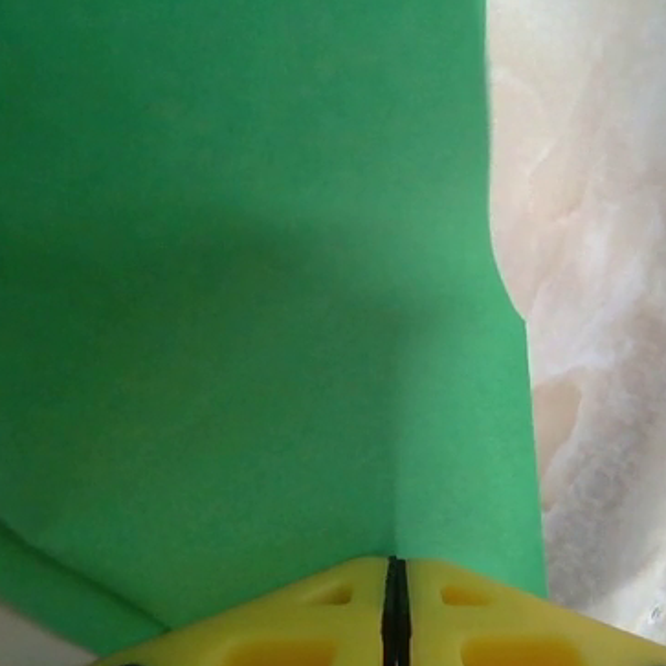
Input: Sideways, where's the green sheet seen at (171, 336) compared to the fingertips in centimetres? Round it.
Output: left: 2 cm
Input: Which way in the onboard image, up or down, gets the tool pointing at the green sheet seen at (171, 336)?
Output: up
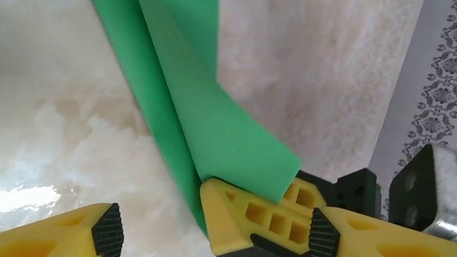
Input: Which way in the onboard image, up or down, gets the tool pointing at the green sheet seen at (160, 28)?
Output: up
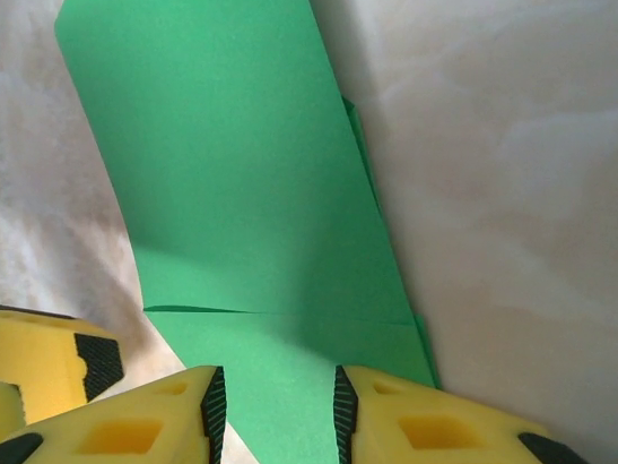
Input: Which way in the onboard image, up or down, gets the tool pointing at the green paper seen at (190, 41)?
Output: up
